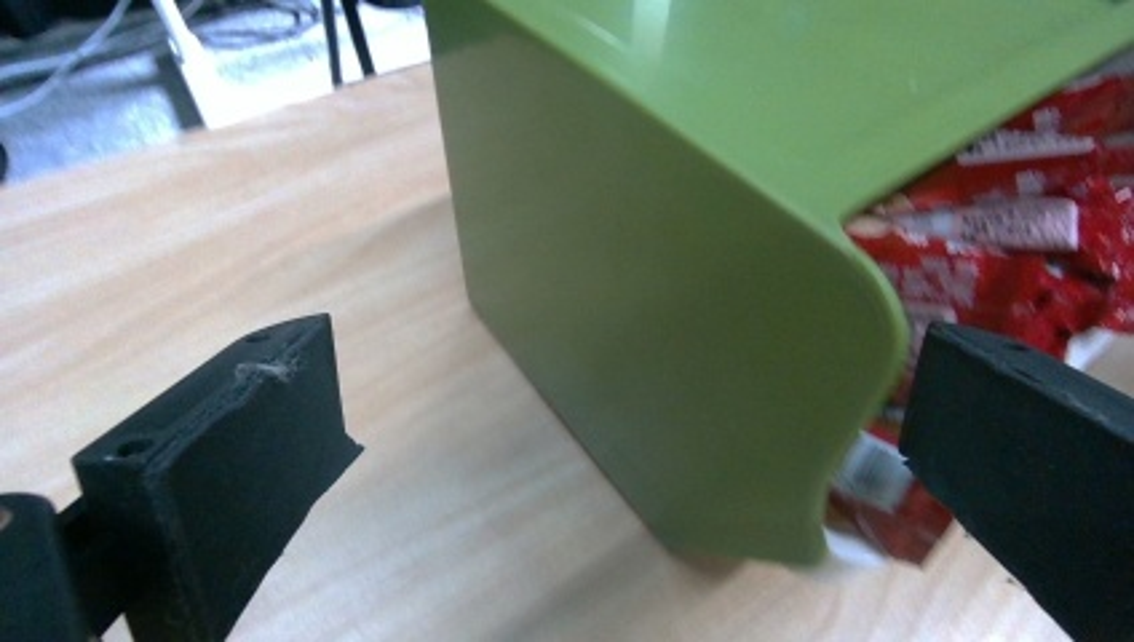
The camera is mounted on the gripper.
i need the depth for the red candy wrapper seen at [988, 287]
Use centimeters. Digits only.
11.9
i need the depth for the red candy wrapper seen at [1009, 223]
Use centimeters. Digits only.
13.0
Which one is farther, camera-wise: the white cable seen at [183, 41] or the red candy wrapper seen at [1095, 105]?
white cable
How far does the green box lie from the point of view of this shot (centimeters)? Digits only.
10.2
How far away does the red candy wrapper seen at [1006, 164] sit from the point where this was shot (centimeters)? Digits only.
13.4
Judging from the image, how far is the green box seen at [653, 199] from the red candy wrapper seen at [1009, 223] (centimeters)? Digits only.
8.9
